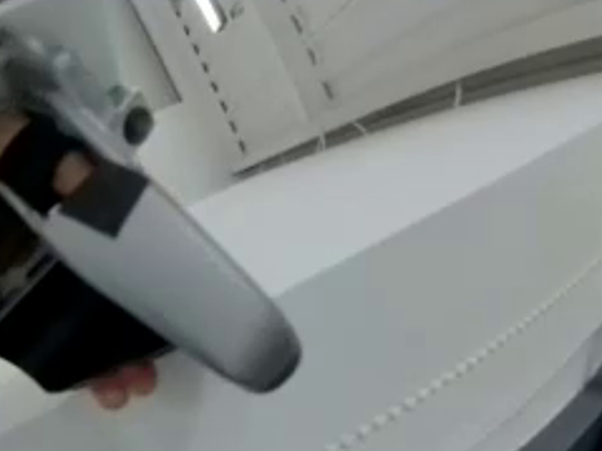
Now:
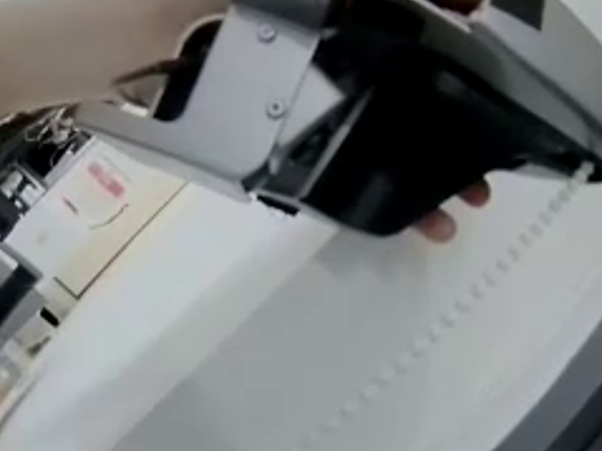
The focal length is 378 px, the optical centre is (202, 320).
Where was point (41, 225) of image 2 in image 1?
out of view
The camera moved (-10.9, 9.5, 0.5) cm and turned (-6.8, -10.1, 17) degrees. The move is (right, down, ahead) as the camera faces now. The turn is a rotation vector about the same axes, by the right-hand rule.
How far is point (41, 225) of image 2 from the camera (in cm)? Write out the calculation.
Match in image 1: out of view, so can't triangulate
Depth by eye ≈ 152.3 cm
